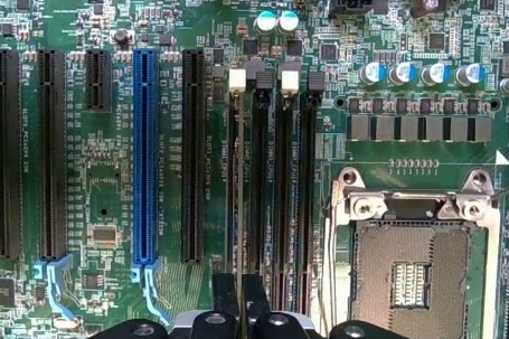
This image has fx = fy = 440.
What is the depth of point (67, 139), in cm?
19.5
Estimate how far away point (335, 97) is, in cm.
19.0
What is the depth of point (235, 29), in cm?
19.0
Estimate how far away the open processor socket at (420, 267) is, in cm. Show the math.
True size ~ 7.7 cm
Edges: (322, 266), (496, 269)
Size in pixels = sqrt((496 - 322)**2 + (269 - 266)**2) = 174 px
Depth = focal length * true size / size in pixels = 440 * 7.7 / 174 = 19.5 cm
